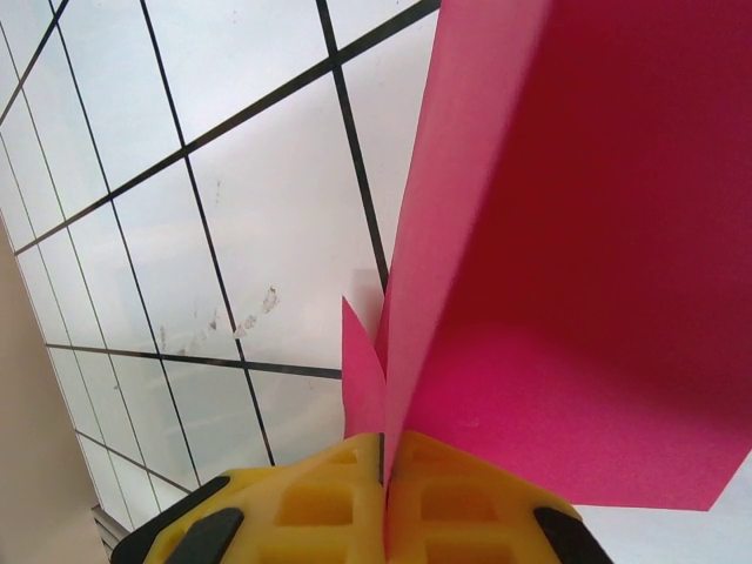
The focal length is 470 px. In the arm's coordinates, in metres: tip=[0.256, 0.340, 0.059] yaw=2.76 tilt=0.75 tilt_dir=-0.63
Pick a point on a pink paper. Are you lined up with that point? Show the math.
Pink paper: pixel (570, 311)
Spot straight below the gripper: (484, 386)
Error right in the image ≈ 0.019 m
Error up in the image ≈ 0.024 m
Image right, in the arm's axes = (cos(yaw), sin(yaw)) = (cos(2.76), sin(2.76)) = (-0.928, 0.372)
Image up, in the arm's axes = (-sin(yaw), cos(yaw)) = (-0.372, -0.928)
Move = error right × image right + error up × image up = 0.019 × (-0.928, 0.372) + 0.024 × (-0.372, -0.928) = (-0.027, -0.015) m
Goal = tip + move = (0.256, 0.340) + (-0.027, -0.015) = (0.229, 0.325) m
Length of the move = √((-0.027)² + (-0.015)²) = 0.031 m
Lined up (within 0.02 m)? 0.031 ≥ 0.02, so no
